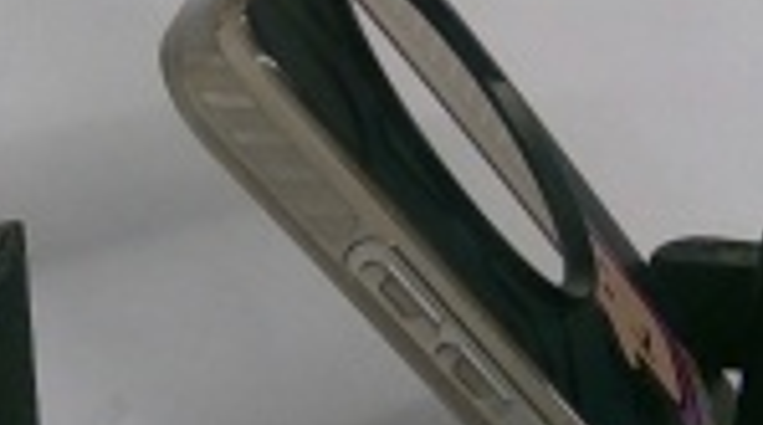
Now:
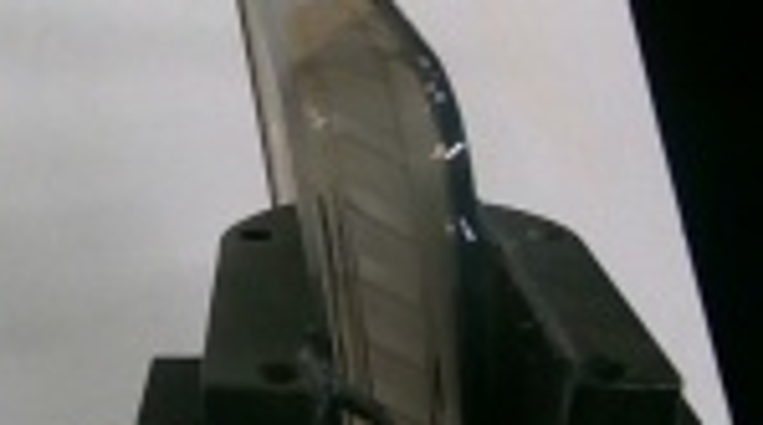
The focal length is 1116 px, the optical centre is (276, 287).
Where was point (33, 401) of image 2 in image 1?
[223, 274]
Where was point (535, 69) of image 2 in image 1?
out of view
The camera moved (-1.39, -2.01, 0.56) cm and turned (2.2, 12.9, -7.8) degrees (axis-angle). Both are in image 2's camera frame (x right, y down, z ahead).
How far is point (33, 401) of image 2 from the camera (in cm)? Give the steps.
In image 1: (223, 274)
Lens distortion: small
Corrected for the turn = (223, 274) rotated by (-2.2, -12.9, 7.8) degrees = (-36, 292)
Shift in y = 292 - 401 = -109 px
Pixels from centre = 292 - 287 = 5 px
Depth = (focal length * move down - pixels from centre * move ahead) / shift = (1116 * (-2.01) - 5 * 0.56) / (-109) = (-2243.16 - 2.8) / (-109) = -2245.96 / (-109) = 20.6 cm
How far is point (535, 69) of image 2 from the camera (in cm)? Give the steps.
In image 1: out of view, so can't triangulate
Estimated depth ≈ 40.0 cm
